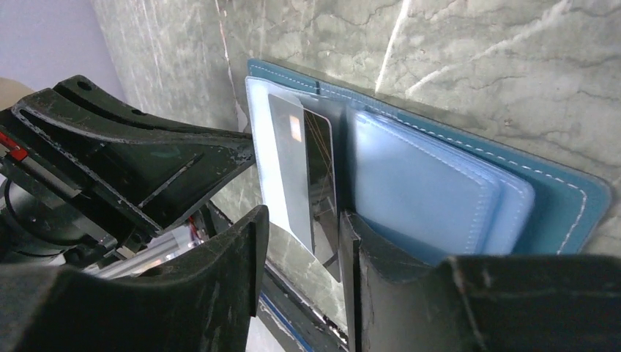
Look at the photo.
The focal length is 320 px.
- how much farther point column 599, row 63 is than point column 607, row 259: 3 cm
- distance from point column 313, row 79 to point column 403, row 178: 6 cm
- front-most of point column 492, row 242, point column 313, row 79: point column 492, row 242
